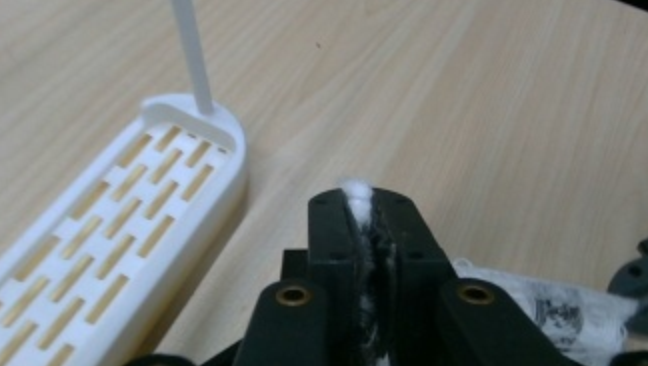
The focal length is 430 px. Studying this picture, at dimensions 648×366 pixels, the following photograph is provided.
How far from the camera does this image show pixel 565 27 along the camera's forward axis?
1.038 feet

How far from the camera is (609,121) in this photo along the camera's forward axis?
0.271 metres

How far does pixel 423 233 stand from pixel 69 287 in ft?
0.494

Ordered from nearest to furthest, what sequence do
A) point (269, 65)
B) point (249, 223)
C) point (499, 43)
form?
point (249, 223) < point (269, 65) < point (499, 43)

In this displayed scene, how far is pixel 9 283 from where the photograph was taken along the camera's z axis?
6.64 inches

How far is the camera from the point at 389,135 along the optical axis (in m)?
0.245

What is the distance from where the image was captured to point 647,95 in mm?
287

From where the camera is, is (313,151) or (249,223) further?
(313,151)

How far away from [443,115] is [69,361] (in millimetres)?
220

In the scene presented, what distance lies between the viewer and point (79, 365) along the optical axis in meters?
0.148

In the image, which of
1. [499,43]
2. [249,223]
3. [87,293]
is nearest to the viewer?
[87,293]

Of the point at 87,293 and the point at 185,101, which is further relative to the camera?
the point at 185,101

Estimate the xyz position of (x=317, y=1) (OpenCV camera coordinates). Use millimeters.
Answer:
(-5, -125, 299)

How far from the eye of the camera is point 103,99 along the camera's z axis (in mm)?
235

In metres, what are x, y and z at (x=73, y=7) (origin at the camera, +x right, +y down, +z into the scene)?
(-0.158, -0.111, 0.271)

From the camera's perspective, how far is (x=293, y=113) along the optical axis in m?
0.246

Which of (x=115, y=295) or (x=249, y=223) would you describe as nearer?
(x=115, y=295)

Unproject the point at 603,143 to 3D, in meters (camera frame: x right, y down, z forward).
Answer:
(0.167, -0.024, 0.260)

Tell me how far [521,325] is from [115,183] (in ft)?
0.599

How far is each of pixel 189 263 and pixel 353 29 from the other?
189 millimetres

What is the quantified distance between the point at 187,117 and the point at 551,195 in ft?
0.638

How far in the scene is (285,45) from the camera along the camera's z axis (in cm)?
27.4

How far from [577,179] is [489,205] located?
0.060 metres
